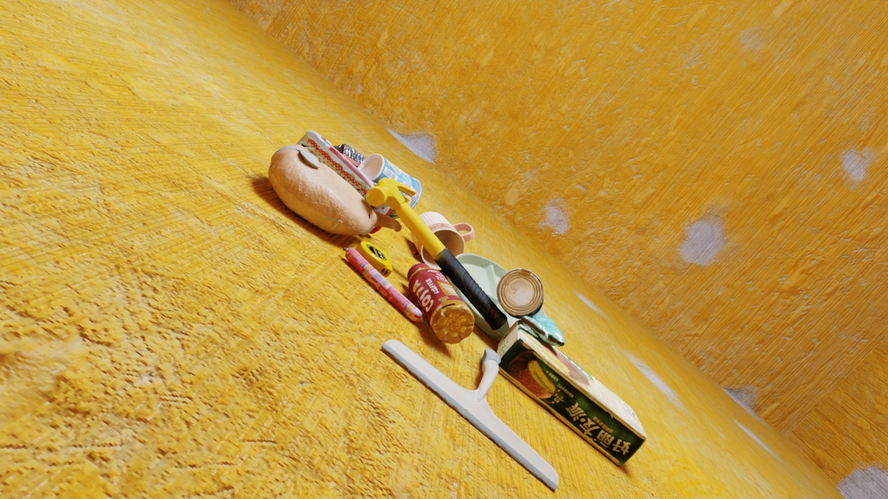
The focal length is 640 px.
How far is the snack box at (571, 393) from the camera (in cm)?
96.7
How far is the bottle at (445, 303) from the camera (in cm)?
90.2
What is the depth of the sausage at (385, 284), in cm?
86.9
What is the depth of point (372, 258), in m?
0.904
